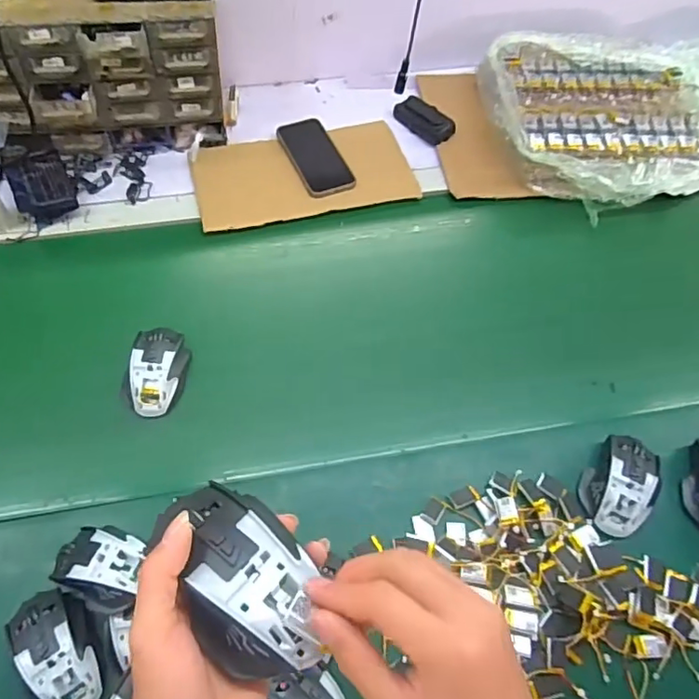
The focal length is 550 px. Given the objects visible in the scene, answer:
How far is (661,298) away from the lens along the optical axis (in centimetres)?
96.2

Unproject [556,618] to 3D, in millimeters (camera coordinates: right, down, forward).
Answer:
(208, 277, 598)

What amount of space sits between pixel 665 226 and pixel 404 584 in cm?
92.9

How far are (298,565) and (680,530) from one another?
54.6 cm

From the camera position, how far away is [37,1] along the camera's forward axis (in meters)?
0.68

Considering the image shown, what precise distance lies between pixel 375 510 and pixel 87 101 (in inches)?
26.31

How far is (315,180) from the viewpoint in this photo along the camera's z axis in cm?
86.3

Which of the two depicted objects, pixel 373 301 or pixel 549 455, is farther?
pixel 373 301

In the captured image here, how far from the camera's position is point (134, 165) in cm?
84.7

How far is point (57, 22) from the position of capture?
2.192 feet

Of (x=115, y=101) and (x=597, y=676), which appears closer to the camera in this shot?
(x=597, y=676)

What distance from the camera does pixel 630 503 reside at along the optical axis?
660mm

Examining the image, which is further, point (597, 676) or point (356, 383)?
point (356, 383)

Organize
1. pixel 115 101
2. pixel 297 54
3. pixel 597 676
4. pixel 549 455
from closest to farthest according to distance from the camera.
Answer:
pixel 597 676
pixel 549 455
pixel 115 101
pixel 297 54

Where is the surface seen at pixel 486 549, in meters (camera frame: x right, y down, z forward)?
(0.144, 0.216, 0.618)

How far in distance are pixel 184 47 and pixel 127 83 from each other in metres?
0.10

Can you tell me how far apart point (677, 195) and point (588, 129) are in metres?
0.19

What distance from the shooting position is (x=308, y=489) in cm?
63.1

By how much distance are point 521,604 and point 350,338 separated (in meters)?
0.41

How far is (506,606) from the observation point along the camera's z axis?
58.0 cm

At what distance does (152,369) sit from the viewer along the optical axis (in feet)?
2.15

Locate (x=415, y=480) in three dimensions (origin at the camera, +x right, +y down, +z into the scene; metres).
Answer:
(0.073, 0.153, 0.659)

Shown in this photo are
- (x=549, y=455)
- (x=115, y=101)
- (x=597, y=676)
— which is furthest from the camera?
(x=115, y=101)
